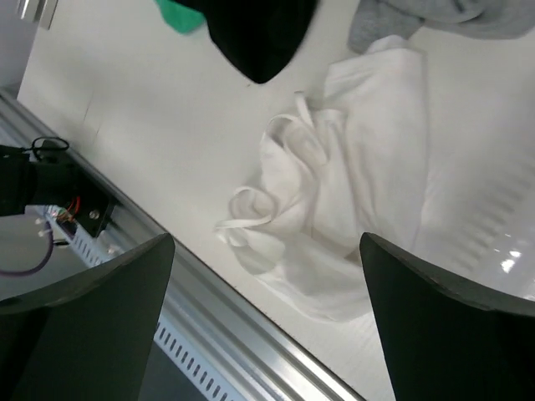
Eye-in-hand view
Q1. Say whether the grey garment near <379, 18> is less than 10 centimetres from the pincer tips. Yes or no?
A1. no

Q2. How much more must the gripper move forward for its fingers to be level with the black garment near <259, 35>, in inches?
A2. ~9.8 inches

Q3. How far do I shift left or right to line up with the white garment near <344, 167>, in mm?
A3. right 72 millimetres

